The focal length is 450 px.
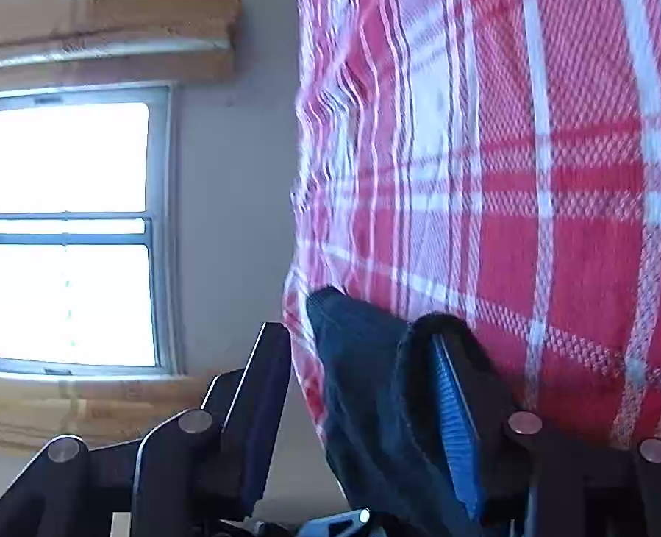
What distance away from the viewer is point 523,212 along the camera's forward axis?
0.126m

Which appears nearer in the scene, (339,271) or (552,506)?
(552,506)

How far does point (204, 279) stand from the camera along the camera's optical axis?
148.5 centimetres

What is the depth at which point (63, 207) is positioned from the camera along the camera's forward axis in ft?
4.688

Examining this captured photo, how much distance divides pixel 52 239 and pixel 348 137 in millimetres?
1506

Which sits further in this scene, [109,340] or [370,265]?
[109,340]

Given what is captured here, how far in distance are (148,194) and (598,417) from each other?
1549mm

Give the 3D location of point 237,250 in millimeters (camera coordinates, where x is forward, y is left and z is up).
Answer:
(1492, 312, 57)

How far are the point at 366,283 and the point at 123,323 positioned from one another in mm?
1474

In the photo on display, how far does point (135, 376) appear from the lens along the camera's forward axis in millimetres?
1439

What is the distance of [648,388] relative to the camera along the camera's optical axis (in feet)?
0.266

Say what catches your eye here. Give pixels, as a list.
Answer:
- window (47, 225)
- pants (369, 402)

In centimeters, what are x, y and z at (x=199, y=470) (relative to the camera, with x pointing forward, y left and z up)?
(6.8, 2.2, -3.4)

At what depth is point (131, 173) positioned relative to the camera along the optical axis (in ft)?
4.811

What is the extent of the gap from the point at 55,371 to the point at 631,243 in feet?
5.937

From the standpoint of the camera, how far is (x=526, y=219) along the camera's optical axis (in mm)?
124

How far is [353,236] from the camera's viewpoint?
0.313 metres

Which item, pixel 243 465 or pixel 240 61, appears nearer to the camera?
pixel 243 465
